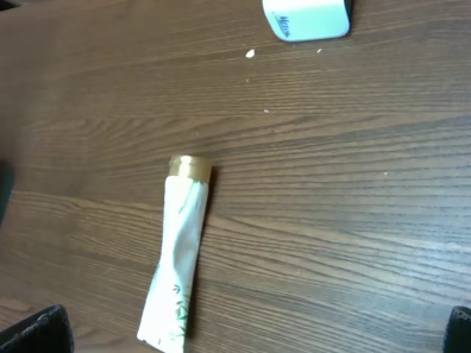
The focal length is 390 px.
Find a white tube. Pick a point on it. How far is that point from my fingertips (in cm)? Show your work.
Where the fingertips would meet: pixel (254, 327), depth ~ 9.5 cm
White tube: pixel (186, 186), depth ~ 42.0 cm
Ahead = object depth - fingertip depth = 42.0 - 9.5 = 32.5 cm
Right of the fingertips ~ -7.5 cm
Down from the fingertips ~ -3.5 cm
Straight-line distance = sqrt(ahead**2 + right**2 + down**2) = sqrt(32.5**2 + (-7.5)**2 + (-3.5)**2) = 33.5 cm
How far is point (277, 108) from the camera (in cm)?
44.4
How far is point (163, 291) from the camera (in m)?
0.410
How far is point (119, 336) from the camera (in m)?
0.464
